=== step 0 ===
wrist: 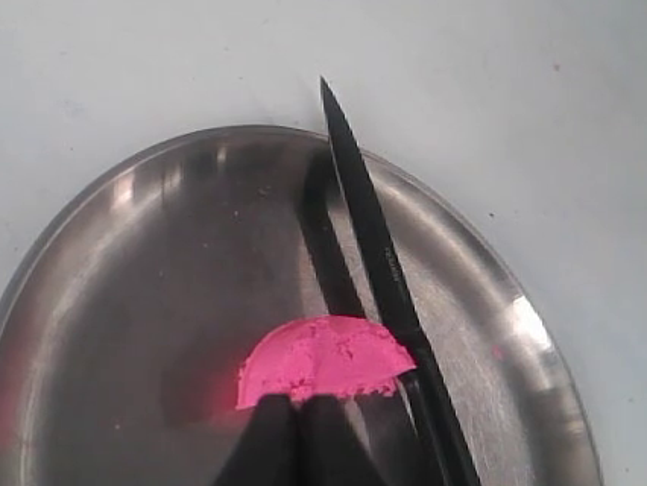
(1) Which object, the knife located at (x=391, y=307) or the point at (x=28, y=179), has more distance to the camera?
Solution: the knife located at (x=391, y=307)
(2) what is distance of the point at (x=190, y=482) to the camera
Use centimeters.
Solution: about 24.1 cm
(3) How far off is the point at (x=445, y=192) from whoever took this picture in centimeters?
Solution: about 37.7 cm
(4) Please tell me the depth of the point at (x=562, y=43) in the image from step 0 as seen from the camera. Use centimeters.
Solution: about 51.5 cm
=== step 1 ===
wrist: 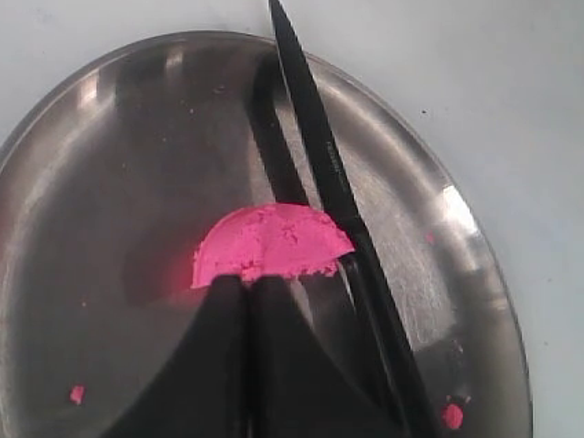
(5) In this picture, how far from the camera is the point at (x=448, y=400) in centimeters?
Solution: about 31.9 cm
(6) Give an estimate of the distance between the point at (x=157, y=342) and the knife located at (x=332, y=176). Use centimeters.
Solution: about 10.7 cm
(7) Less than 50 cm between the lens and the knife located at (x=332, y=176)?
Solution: yes
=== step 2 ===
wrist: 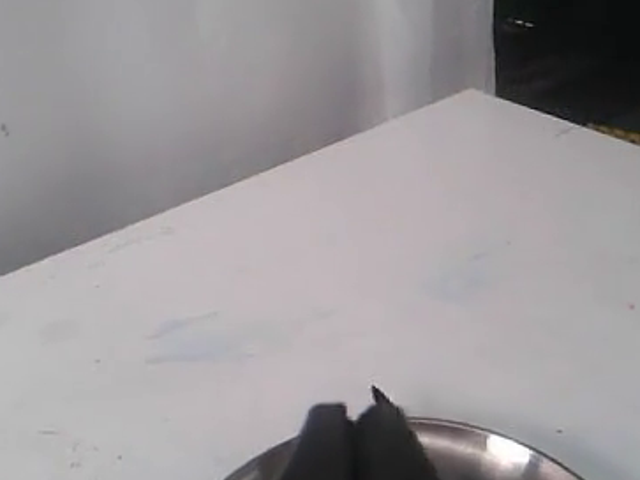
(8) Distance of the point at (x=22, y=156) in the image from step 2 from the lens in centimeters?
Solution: about 76.2 cm
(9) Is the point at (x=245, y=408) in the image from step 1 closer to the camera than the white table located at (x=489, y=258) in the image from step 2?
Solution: yes
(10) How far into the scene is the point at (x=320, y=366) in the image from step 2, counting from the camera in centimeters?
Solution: about 62.1 cm
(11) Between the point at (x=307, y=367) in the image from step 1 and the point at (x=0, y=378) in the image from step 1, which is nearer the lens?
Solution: the point at (x=307, y=367) in the image from step 1
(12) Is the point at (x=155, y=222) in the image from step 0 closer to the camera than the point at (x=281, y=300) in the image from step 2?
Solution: yes
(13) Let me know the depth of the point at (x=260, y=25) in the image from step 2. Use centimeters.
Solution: about 85.8 cm
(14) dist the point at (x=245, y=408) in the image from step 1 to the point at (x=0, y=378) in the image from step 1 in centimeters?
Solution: about 14.9 cm
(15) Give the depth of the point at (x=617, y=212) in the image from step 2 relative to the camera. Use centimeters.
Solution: about 79.4 cm
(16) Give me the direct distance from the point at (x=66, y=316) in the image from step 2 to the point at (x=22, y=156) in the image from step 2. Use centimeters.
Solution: about 16.0 cm
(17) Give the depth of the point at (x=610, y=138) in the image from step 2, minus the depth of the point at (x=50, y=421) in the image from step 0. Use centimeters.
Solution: 72.2 cm
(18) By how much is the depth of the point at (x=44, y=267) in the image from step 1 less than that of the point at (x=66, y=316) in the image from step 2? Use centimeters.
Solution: 46.3 cm
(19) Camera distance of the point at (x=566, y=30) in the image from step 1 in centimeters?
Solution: about 52.7 cm
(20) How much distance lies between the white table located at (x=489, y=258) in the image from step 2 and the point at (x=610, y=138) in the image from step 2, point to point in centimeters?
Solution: about 30.2 cm
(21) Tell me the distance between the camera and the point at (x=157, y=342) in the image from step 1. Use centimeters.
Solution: about 25.0 cm
